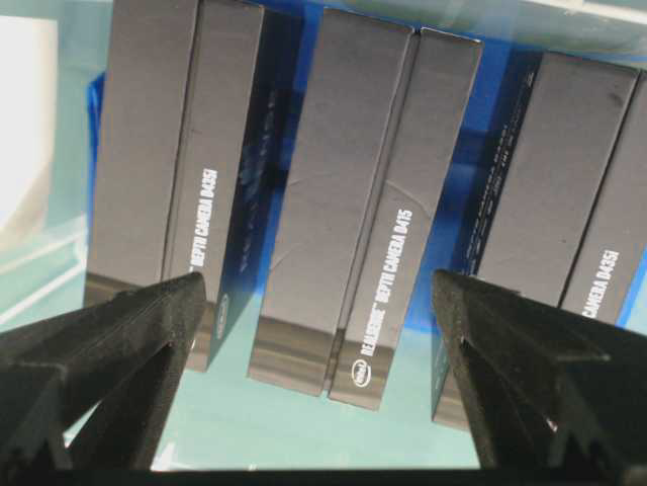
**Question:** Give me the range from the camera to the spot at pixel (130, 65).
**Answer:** Approximately 23.5 cm

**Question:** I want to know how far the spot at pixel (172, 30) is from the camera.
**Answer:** Approximately 22.9 cm

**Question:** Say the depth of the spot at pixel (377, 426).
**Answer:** Approximately 37.8 cm

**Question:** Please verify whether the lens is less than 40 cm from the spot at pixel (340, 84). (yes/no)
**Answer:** Yes

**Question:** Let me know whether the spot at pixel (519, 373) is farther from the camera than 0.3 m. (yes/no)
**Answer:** No

